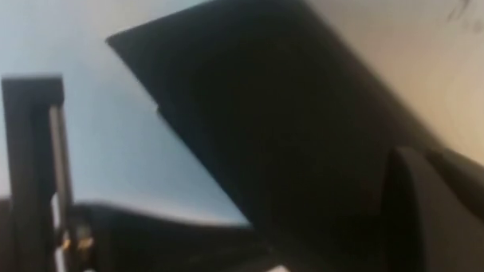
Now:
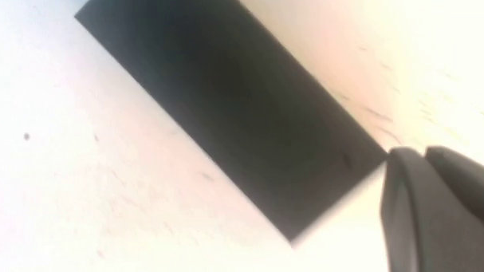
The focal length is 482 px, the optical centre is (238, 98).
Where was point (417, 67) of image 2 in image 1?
out of view
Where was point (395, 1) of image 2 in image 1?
out of view
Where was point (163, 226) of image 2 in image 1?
out of view
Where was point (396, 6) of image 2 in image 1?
out of view
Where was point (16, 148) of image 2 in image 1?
hidden
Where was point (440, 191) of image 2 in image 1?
on the gripper
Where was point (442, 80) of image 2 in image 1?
out of view
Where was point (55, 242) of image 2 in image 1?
out of view
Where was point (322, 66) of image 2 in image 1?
out of view
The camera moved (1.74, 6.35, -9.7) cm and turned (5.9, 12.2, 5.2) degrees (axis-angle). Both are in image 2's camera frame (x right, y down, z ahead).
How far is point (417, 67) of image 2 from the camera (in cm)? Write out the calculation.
Match in image 1: out of view, so can't triangulate
Depth by eye: about 28.6 cm
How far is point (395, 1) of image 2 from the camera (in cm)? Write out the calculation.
Match in image 1: out of view, so can't triangulate
Depth by eye: about 28.5 cm
